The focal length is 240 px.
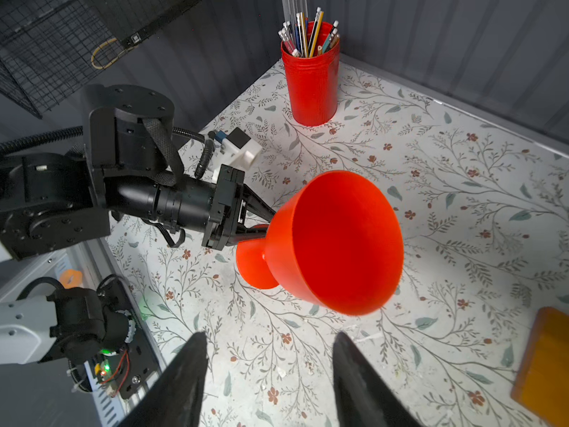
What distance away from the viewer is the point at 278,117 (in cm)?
58.2

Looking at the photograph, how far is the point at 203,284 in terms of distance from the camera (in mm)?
445

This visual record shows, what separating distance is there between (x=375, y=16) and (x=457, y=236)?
46.7 centimetres

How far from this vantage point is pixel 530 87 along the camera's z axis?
0.437 metres

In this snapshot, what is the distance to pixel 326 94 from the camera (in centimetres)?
48.6

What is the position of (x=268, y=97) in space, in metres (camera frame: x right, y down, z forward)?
(-0.044, -0.283, 0.616)

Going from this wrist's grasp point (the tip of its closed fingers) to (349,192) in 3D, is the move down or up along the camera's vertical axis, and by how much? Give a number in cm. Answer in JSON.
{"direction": "up", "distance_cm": 6.3}

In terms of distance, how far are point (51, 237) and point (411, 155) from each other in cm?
54.2

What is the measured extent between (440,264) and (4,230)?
51.4cm

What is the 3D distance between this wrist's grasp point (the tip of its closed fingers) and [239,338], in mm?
343

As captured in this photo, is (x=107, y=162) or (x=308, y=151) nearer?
(x=107, y=162)

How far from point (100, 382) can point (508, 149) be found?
2.634 ft

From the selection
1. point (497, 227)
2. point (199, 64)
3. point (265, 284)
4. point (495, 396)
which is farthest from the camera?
point (199, 64)

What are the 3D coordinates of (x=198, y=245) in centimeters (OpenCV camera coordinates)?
(-17.6, 6.0, 48.0)

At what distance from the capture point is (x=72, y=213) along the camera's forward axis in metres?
0.191

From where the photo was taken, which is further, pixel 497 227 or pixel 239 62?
pixel 239 62

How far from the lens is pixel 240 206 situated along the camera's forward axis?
273mm

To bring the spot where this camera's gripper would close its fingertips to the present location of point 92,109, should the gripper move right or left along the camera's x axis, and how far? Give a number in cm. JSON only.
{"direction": "left", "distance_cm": 13.9}

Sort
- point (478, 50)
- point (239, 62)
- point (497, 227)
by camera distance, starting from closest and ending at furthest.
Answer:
1. point (497, 227)
2. point (478, 50)
3. point (239, 62)

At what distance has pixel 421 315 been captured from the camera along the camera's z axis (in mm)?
370

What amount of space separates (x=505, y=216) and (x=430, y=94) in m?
0.282

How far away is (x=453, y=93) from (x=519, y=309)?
0.409 m

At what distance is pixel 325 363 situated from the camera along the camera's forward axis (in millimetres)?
365

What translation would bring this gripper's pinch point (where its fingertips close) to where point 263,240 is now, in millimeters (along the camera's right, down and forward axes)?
(-20, -18, 197)

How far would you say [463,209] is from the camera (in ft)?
1.380

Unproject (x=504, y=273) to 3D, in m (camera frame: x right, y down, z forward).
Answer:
(0.320, 0.082, 0.375)

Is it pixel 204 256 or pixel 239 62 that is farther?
pixel 239 62
